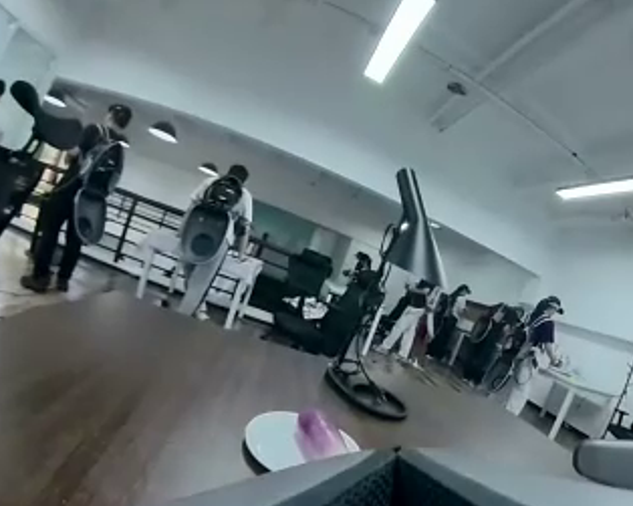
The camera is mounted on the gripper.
Looking at the spot at pixel <569, 119> and the spot at pixel <474, 128>, the camera sits closer to the spot at pixel <569, 119>.
The segment joining the spot at pixel <609, 240> and the spot at pixel <168, 148> has a length of 7.04 metres.
From where the picture was taken, the spot at pixel <351, 146> is about 4.00 metres away.
Of the spot at pixel <349, 192> and the spot at pixel <335, 81>, the one sitting further away is the spot at pixel <349, 192>.
The spot at pixel <168, 148> is at a depth of 4.80 metres.
The distance between the lens and the spot at pixel <609, 240> is 3.36 metres.
The 3D distance between the spot at pixel <569, 119> and the spot at pixel <474, 128> comes to 1.24 metres.
